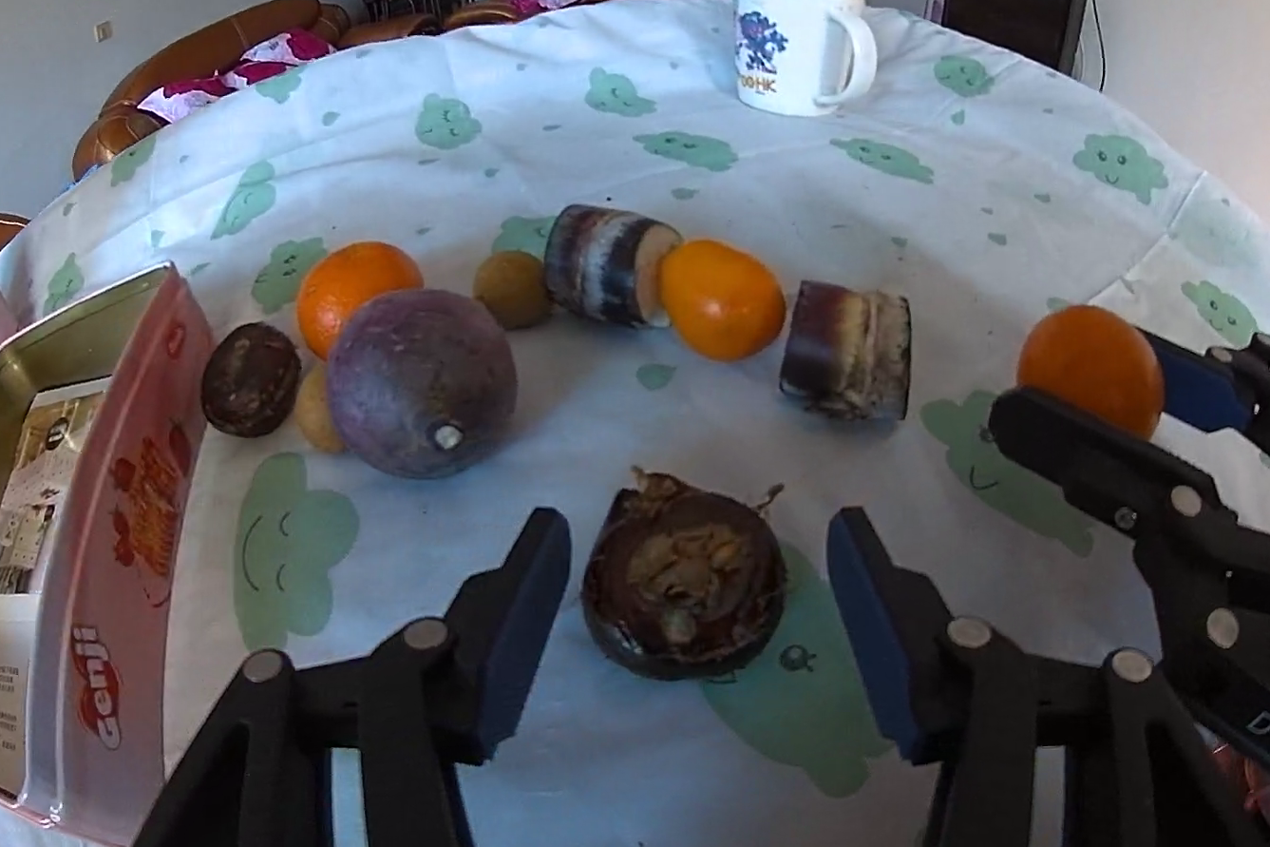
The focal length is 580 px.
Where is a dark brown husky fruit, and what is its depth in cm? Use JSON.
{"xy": [686, 585], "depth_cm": 10.3}
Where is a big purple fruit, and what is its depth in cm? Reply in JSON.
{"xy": [420, 380], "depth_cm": 12.0}
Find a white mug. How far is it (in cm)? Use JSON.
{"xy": [790, 43], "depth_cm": 32.4}
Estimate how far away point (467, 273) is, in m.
0.217
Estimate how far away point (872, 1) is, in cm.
289.8
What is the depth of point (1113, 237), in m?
0.261
